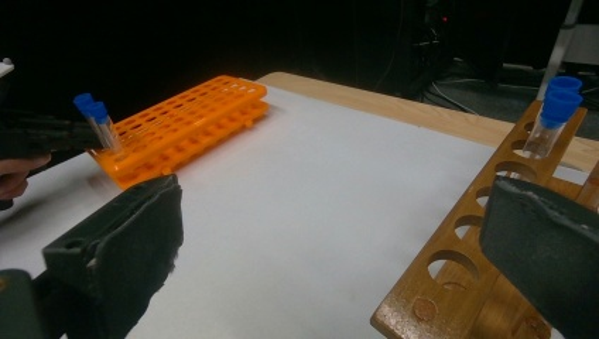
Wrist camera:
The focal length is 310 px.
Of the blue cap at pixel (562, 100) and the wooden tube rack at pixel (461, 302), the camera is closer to the wooden tube rack.
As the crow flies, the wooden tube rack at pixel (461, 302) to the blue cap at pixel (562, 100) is 5 in.
